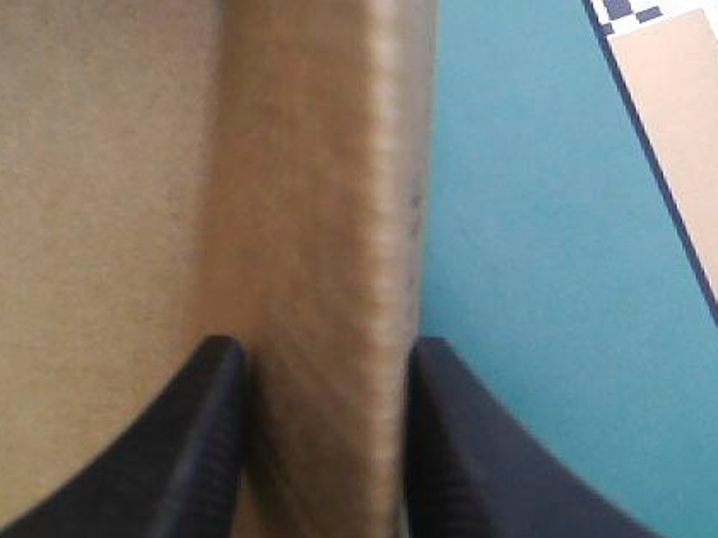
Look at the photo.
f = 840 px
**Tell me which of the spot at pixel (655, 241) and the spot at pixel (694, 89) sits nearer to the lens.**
The closer one is the spot at pixel (655, 241).

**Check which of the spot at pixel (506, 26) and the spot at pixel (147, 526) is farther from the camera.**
The spot at pixel (506, 26) is the farther one.

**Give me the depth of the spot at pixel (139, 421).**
9cm, roughly.

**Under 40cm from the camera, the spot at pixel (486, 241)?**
Yep.

